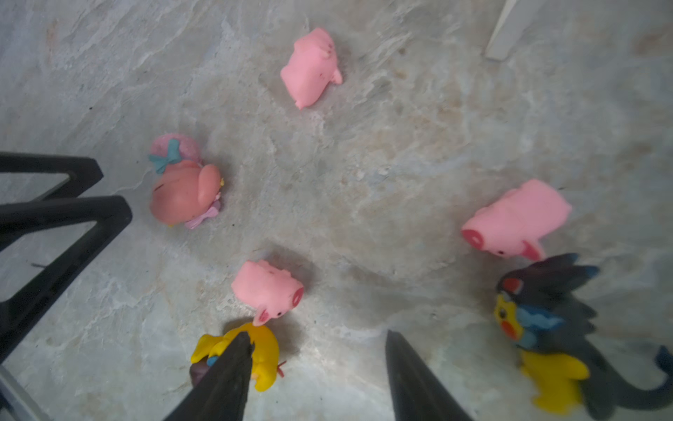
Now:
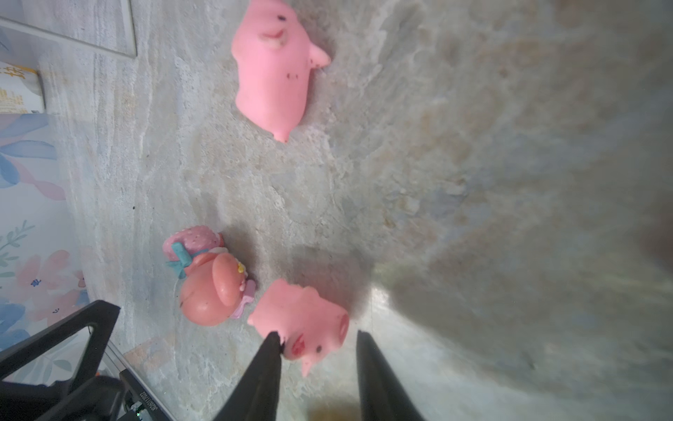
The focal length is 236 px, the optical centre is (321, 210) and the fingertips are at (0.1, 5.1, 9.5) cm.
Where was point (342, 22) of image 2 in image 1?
[354, 69]
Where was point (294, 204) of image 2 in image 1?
[283, 154]
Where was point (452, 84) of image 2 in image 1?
[395, 123]
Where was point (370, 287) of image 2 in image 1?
[318, 219]
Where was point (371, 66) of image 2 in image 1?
[361, 97]
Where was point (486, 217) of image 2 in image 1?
[393, 189]
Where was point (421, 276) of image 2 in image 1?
[352, 216]
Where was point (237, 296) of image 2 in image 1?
[210, 201]
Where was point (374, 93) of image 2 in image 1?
[358, 110]
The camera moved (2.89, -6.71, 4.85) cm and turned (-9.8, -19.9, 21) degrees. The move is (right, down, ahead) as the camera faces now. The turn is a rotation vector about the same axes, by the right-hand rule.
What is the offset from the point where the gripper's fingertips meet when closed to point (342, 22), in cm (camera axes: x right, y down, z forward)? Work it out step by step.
In image 1: (354, 69)
Lens distortion: small, but non-square pixels can throw off triangulation
Depth ≈ 9.9 cm
Right of the camera ≈ 0.9 cm
Down from the camera ≈ -7.4 cm
Offset = (right, down, depth) − fingertips = (0.9, -7.4, 9.9) − (0.1, 5.1, 9.5) = (0.8, -12.5, 0.4) cm
If I closed now, would that point be between the fingertips? no
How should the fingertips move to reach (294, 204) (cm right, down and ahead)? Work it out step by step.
In image 1: (283, 154)
Lens distortion: small
With the camera's turn undone = (283, 154) rotated by (9.8, 19.9, -21) degrees = (338, 114)
Shift in y = 114 − 204 = -90 px
Pixels from centre = 114 − 210 = -96 px
Depth = (focal length × move down − pixels from centre × move ahead) / shift = (236 × (-6.71) − (-96) × 4.85) / (-90) = (-1583.56 − (-465.6)) / (-90) = -1117.96 / (-90) = 12.4 cm
Right of the camera = (x − centre x) × depth / focal length = (294 − 321) × 12.4 / 236 = -1.4 cm
Down from the camera = (y − centre y) × depth / focal length = (204 − 210) × 12.4 / 236 = -0.3 cm
Offset = (right, down, depth) − fingertips = (-1.4, -0.3, 12.4) − (0.1, 5.1, 9.5) = (-1.5, -5.4, 2.9) cm
If I closed now, would that point be between the fingertips? no
